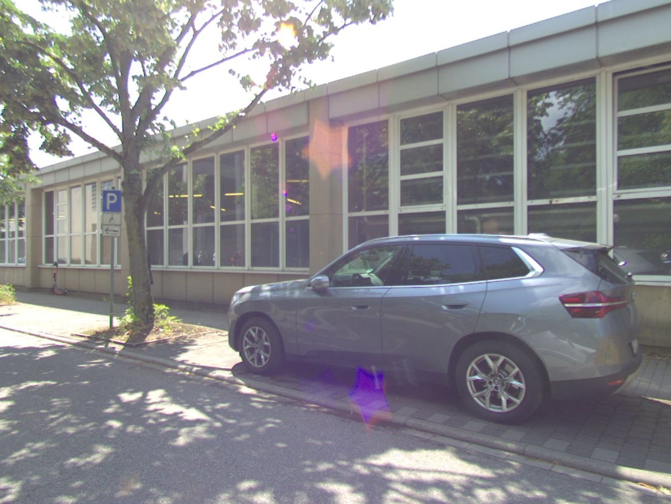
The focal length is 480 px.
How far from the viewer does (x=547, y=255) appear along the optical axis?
4.38 m

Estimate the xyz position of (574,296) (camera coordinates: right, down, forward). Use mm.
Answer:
(1939, 349, 4137)

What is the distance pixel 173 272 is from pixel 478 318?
1081 cm

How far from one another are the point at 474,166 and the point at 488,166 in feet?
0.77

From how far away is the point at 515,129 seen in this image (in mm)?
8771

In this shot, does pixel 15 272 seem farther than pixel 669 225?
Yes

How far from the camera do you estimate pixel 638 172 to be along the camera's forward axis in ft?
25.2

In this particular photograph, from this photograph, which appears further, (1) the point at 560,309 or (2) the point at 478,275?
(2) the point at 478,275

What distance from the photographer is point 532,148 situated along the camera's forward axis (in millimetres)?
8135

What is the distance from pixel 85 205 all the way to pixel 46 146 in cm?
781

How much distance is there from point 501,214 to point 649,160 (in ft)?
7.28

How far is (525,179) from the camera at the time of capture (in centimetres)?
821

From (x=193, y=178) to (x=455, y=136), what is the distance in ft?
24.9

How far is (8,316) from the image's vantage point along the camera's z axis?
11.8m

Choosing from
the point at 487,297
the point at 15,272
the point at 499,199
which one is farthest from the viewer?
the point at 15,272

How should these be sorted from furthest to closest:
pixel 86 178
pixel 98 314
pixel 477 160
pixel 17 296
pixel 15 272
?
pixel 15 272 → pixel 17 296 → pixel 86 178 → pixel 98 314 → pixel 477 160

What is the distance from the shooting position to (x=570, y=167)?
8.11 m

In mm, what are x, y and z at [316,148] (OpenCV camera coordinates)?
(-495, -2519, 12077)

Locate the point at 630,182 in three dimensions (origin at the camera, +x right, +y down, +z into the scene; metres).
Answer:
(4.47, -1.03, 7.79)

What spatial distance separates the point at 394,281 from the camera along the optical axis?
498cm

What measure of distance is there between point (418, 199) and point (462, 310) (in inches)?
214

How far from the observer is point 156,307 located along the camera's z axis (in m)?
8.71

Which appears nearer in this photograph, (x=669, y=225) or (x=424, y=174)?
(x=669, y=225)
